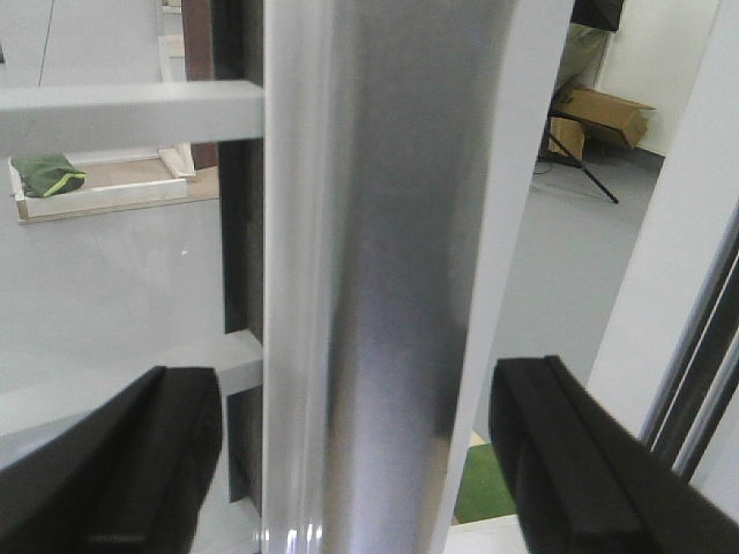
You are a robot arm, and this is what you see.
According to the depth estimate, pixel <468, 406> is fifteen centimetres from the camera.
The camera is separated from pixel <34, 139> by eleven centimetres.
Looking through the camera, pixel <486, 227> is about fourteen centimetres away.
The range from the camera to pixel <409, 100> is ten centimetres.
